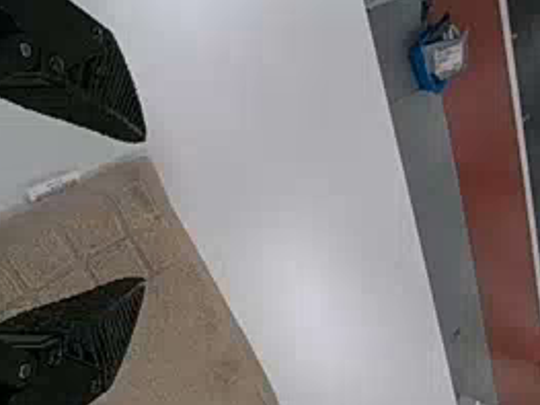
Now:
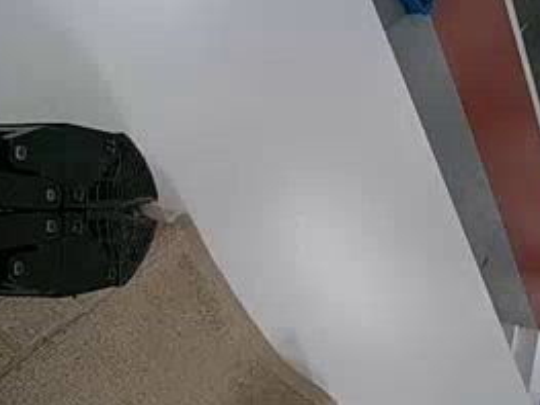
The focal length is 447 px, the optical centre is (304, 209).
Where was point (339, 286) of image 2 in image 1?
[321, 347]
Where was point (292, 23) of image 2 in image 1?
[321, 131]
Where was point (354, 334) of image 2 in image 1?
[325, 389]
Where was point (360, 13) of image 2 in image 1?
[376, 125]
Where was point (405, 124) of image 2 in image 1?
[397, 217]
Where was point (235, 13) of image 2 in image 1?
[279, 121]
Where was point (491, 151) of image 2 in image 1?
[478, 227]
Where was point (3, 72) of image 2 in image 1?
[110, 156]
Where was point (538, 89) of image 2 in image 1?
[531, 176]
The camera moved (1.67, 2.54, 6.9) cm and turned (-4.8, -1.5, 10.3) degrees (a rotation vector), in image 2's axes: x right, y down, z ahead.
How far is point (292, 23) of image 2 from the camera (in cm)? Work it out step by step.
In image 1: (321, 131)
Lens distortion: small
With the camera's turn undone = (321, 131) rotated by (4.8, 1.5, -10.3) degrees = (315, 89)
Parallax in y = 89 - 23 = 66 px
Pixels from centre = 89 - 209 = -120 px
Depth = (focal length * move down - pixels from centre * move ahead) / parallax = (447 * 2.54 - (-120) * 6.9) / 66 = (1135.38 - (-828)) / 66 = 1963.38 / 66 = 29.7 cm
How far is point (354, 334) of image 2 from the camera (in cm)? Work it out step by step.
In image 1: (325, 389)
Lens distortion: small
With the camera's turn undone = (325, 389) rotated by (4.8, 1.5, -10.3) degrees = (364, 340)
Parallax in x = 364 - 354 = 10 px
Pixels from centre = 364 - 304 = 60 px
Depth = (focal length * move right - pixels from centre * move ahead) / parallax = (447 * 1.67 - 60 * 6.9) / 10 = (746.49 - 414) / 10 = 332.49 / 10 = 33.2 cm
